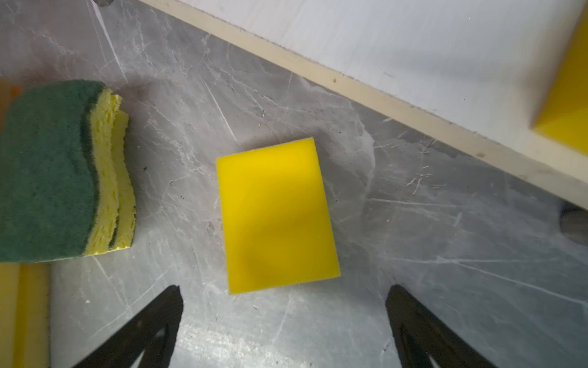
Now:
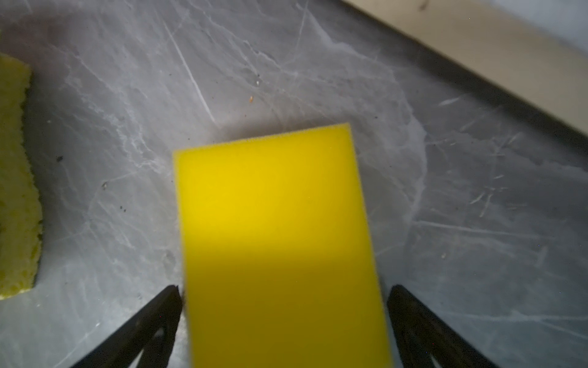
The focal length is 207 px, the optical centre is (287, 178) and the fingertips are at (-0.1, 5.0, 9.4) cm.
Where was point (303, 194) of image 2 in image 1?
[286, 178]
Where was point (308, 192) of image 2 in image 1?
[289, 176]
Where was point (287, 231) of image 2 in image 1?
[278, 199]
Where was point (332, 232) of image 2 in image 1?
[303, 198]
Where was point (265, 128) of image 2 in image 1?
[268, 143]
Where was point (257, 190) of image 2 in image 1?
[261, 176]
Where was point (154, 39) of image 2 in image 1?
[199, 93]
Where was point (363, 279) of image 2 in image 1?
[322, 224]
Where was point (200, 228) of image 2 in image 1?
[231, 198]
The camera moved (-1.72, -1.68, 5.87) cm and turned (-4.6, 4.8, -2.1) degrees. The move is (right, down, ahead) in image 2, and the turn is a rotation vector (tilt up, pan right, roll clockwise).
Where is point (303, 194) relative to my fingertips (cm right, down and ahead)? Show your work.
Match in image 1: (286, 178)
Lens distortion: small
With the camera's turn undone = (286, 178) rotated by (4.6, -4.8, 2.1) degrees = (269, 161)
Parallax in x = 269 - 303 = -34 px
Pixels from centre = 269 - 287 = -18 px
Depth = (focal length * move right - pixels from centre * move ahead) / parallax = (207 * (-1.72) - (-18) * 5.87) / (-34) = (-356.04 - (-105.66)) / (-34) = -250.38 / (-34) = 7.4 cm
Right of the camera = (x - centre x) * depth / focal length = (303 - 287) * 7.4 / 207 = 0.6 cm
Down from the camera = (y - centre y) * depth / focal length = (194 - 178) * 7.4 / 207 = 0.6 cm
From the fingertips = (right, down, depth) - fingertips = (0.6, 0.6, 7.4) - (-0.1, 5.0, 9.4) = (0.7, -4.4, -2.0) cm
Would closing now pinch that exact spot? no
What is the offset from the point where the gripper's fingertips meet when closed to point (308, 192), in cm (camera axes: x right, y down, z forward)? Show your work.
Match in image 1: (289, 176)
Lens distortion: small
With the camera's turn undone = (289, 176) rotated by (4.6, -4.8, 2.1) degrees = (272, 159)
Parallax in x = 272 - 308 = -36 px
Pixels from centre = 272 - 287 = -15 px
Depth = (focal length * move right - pixels from centre * move ahead) / parallax = (207 * (-1.72) - (-15) * 5.87) / (-36) = (-356.04 - (-88.05)) / (-36) = -267.99 / (-36) = 7.4 cm
Right of the camera = (x - centre x) * depth / focal length = (308 - 287) * 7.4 / 207 = 0.8 cm
Down from the camera = (y - centre y) * depth / focal length = (192 - 178) * 7.4 / 207 = 0.5 cm
From the fingertips = (right, down, depth) - fingertips = (0.8, 0.5, 7.4) - (-0.1, 5.0, 9.4) = (0.9, -4.5, -2.0) cm
Would closing now pinch that exact spot? no
